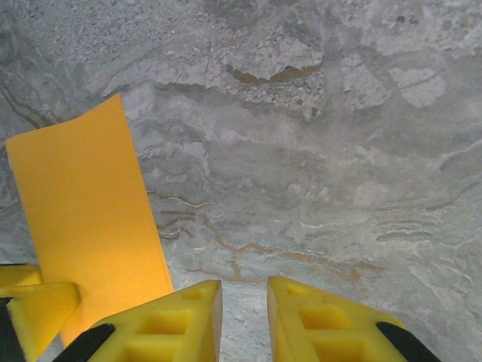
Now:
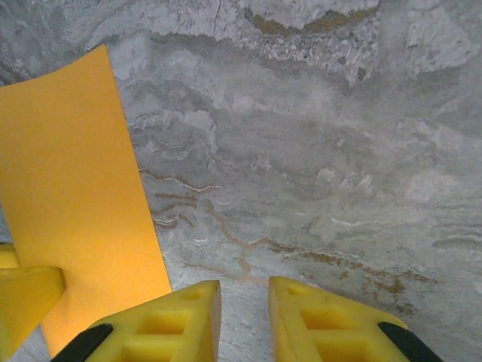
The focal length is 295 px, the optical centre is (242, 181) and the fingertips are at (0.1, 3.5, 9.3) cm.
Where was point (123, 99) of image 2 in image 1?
[133, 134]
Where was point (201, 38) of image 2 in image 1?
[194, 87]
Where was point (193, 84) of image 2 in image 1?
[189, 121]
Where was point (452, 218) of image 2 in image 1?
[387, 217]
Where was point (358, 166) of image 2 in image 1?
[317, 181]
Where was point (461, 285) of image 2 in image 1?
[400, 270]
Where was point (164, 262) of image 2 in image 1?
[168, 270]
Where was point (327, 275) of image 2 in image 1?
[301, 270]
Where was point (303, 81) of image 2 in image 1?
[272, 118]
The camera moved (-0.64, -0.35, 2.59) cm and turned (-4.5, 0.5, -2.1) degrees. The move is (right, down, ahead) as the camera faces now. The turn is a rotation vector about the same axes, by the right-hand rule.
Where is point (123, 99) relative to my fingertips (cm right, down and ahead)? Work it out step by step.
In image 1: (133, 134)
Lens distortion: small
Corrected for the turn = (133, 134) rotated by (4.5, -0.5, 2.1) degrees = (131, 106)
Parallax in x = 131 - 123 = 8 px, too small to triangulate
Depth by eye ≈ 12.7 cm
Right of the camera = (x - centre x) * depth / focal length = (123 - 242) * 12.7 / 295 = -5.1 cm
Down from the camera = (y - centre y) * depth / focal length = (99 - 181) * 12.7 / 295 = -3.5 cm
From the fingertips = (right, down, depth) - fingertips = (-5.1, -3.5, 12.7) - (0.1, 3.5, 9.3) = (-5.2, -7.0, 3.4) cm
Between the fingers? no
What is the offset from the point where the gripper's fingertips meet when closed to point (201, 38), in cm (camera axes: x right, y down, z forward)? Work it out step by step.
In image 1: (194, 87)
Lens distortion: small
Corrected for the turn = (194, 87) rotated by (4.5, -0.5, 2.1) degrees = (194, 59)
Parallax in y = 59 - 38 = 21 px
Pixels from centre = 59 - 181 = -122 px
Depth = (focal length * move down - pixels from centre * move ahead) / parallax = (295 * (-0.35) - (-122) * 2.59) / 21 = (-103.25 - (-315.98)) / 21 = 212.73 / 21 = 10.1 cm
Right of the camera = (x - centre x) * depth / focal length = (201 - 242) * 10.1 / 295 = -1.4 cm
Down from the camera = (y - centre y) * depth / focal length = (38 - 181) * 10.1 / 295 = -4.9 cm
From the fingertips = (right, down, depth) - fingertips = (-1.4, -4.9, 10.1) - (0.1, 3.5, 9.3) = (-1.5, -8.4, 0.8) cm
Between the fingers? no
